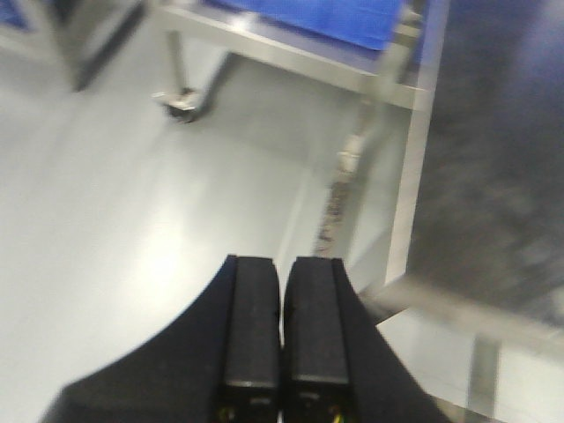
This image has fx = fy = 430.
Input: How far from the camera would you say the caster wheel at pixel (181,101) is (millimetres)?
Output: 1216mm
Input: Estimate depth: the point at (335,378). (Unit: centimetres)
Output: 7.8cm
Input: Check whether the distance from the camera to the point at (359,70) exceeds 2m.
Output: Nope
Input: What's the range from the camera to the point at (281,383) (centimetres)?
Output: 8.3cm
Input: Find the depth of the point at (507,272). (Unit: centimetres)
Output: 31.2cm
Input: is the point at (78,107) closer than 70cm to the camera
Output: Nope
